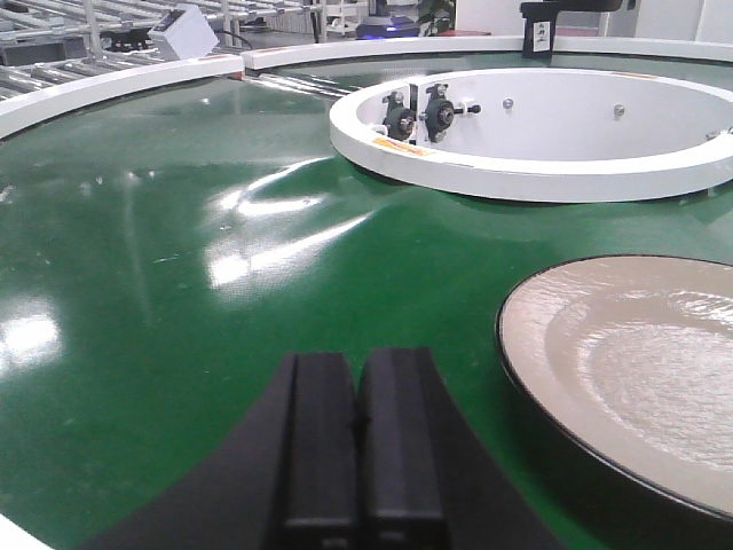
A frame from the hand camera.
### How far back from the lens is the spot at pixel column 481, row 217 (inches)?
Around 22 inches.

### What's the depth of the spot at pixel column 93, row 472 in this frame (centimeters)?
It's 29 centimeters away.

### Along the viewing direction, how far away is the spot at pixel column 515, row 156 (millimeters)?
Close to 1131 millimeters.

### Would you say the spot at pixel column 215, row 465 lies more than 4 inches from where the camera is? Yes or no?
no

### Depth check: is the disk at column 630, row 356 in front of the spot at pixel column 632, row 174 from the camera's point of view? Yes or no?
yes

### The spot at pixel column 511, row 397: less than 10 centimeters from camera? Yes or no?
no

